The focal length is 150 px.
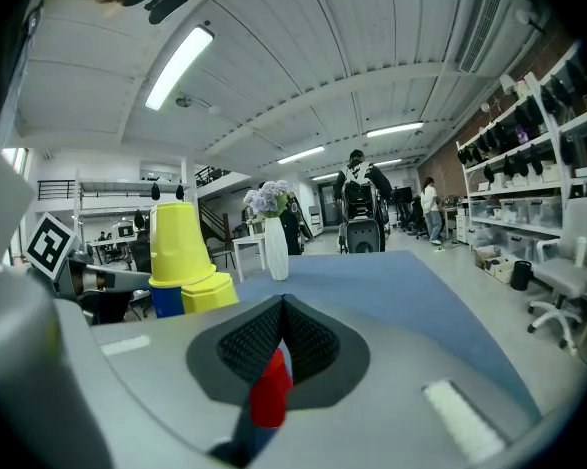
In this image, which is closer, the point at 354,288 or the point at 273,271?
the point at 354,288

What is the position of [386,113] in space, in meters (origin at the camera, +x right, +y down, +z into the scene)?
(2.002, -2.485, 2.328)

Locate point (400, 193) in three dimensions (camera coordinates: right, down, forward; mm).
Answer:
(4069, -1475, 4955)

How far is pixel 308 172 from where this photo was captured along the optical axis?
5387 millimetres

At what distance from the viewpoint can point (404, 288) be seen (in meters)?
0.322

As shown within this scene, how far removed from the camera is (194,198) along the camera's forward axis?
2615mm

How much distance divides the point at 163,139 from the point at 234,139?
4.885 feet

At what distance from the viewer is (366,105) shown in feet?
6.958

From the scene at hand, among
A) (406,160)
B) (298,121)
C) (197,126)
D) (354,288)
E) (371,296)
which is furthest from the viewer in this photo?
(406,160)

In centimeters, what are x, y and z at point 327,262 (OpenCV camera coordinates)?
(14.3, 11.8, 62.9)

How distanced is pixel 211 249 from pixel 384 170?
6.269 m

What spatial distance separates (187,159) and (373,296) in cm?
389.6

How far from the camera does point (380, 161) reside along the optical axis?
469.2 cm

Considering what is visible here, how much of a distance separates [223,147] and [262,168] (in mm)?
2085

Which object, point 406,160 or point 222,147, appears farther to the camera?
point 406,160

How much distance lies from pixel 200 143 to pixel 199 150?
334mm

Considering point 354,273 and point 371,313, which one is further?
point 354,273

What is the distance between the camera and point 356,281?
1.374ft

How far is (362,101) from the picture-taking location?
2.011 m

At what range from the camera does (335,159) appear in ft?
16.003

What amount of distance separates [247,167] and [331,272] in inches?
188.57

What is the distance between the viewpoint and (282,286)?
45.5 centimetres

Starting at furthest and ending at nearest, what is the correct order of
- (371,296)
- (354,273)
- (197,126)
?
(197,126)
(354,273)
(371,296)
